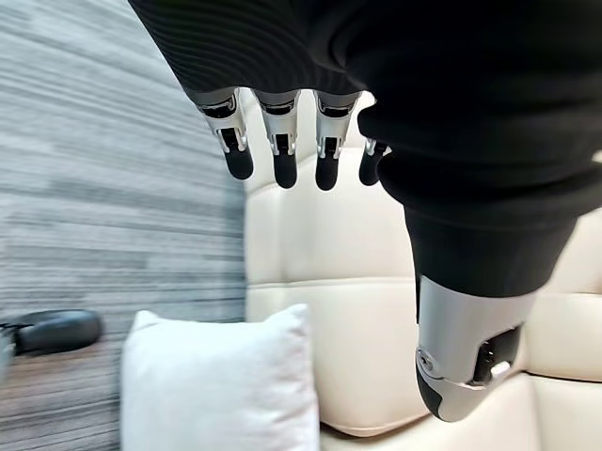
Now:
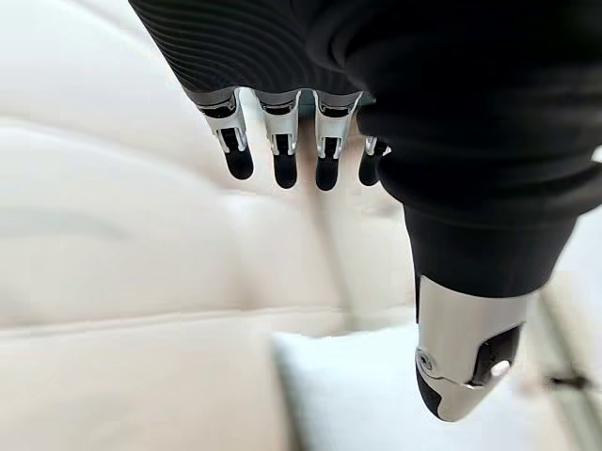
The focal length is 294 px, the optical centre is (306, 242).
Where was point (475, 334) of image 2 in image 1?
on the gripper
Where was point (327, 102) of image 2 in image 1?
on the gripper
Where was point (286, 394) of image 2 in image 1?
hidden
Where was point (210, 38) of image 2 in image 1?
on the gripper
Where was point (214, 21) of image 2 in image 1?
on the gripper
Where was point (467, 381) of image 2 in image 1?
on the gripper
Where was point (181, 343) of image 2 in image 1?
hidden
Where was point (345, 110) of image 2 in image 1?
on the gripper
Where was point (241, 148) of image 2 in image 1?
on the gripper
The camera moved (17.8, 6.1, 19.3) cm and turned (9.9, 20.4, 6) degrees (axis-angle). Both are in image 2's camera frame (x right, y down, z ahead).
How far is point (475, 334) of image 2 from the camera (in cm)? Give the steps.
Same point in image 1: it moves with the camera, so can't triangulate
Depth by eye: about 6.5 cm
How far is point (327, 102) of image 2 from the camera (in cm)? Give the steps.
Same point in image 1: it moves with the camera, so can't triangulate
Depth by eye: about 13.4 cm
